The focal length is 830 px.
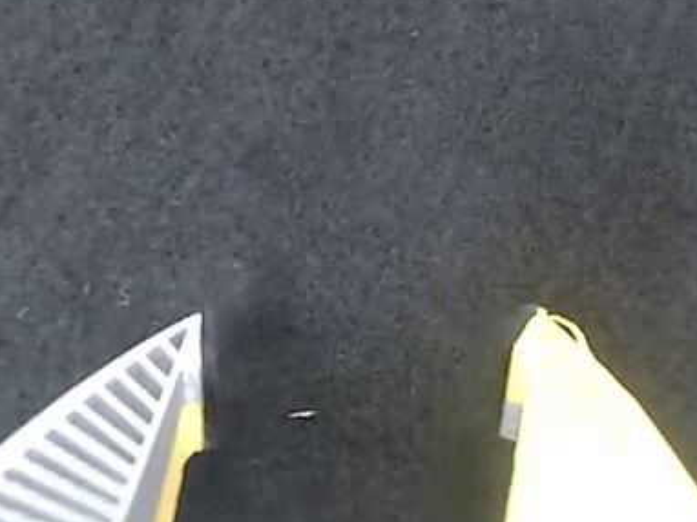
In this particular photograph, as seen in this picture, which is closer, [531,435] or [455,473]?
[531,435]

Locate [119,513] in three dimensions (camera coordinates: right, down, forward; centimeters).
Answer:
(-2.5, 2.7, 8.9)

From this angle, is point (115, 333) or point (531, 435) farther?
point (115, 333)

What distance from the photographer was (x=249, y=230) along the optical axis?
143 millimetres

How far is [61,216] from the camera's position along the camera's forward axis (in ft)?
0.444

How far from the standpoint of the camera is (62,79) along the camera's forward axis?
13.6cm

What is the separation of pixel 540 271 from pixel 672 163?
3.3 cm

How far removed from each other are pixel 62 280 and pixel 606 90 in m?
0.105

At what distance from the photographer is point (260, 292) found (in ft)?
0.470

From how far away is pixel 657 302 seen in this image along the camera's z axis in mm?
161

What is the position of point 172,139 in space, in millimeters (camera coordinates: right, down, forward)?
(-30, -21, 140)

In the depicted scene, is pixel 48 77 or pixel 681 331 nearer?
pixel 48 77

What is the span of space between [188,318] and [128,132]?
0.115 ft

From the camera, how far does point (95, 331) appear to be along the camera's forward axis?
0.136 meters

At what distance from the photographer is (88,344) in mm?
136

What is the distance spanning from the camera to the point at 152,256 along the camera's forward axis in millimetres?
139

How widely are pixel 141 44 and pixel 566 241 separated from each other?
8.4 centimetres

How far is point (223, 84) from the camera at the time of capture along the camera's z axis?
143mm

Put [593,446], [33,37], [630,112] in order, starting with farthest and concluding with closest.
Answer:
[630,112], [33,37], [593,446]

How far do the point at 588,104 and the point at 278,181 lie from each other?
0.198 ft

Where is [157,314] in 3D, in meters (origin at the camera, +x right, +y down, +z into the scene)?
(-0.032, 0.009, 0.139)

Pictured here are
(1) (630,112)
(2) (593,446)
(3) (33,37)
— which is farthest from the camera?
(1) (630,112)

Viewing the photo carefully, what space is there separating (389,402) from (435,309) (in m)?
0.018
